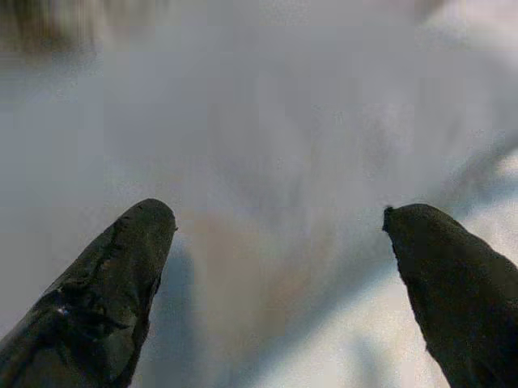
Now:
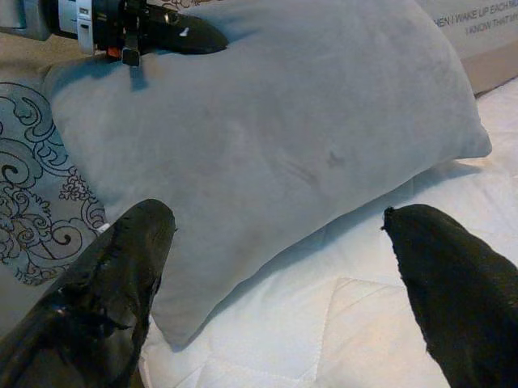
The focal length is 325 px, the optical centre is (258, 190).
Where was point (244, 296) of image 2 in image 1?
hidden
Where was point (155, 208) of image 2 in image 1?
on the gripper
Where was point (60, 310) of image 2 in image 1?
on the gripper
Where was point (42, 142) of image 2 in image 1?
out of view
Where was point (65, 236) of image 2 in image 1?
out of view
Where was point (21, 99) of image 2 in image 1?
out of view
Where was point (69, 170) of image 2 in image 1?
out of view
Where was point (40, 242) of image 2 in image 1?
out of view
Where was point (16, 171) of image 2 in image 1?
out of view
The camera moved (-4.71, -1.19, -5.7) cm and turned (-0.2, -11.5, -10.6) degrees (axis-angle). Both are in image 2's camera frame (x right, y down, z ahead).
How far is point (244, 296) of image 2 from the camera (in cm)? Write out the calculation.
Match in image 1: hidden, so can't triangulate
Depth ≈ 27.2 cm
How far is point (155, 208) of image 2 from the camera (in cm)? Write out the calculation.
Match in image 1: it moves with the camera, so can't triangulate
Depth ≈ 9.6 cm
